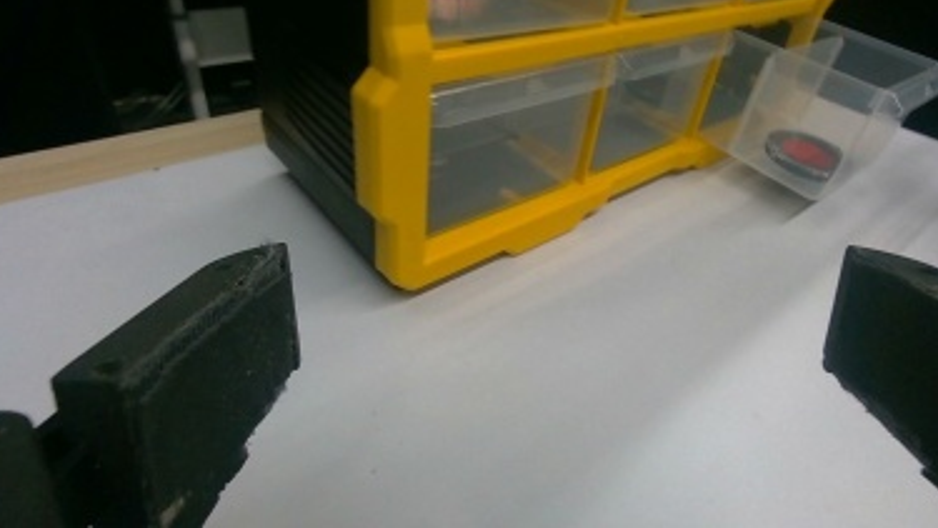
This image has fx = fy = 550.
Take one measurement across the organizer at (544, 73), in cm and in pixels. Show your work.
Actual size: about 32.8 cm
Opposite edges: (263, 108), (811, 108)
Size in pixels = 811 - 263 = 548 px
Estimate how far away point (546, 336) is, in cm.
26.7
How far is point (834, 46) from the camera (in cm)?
40.6
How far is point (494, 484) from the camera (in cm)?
20.4
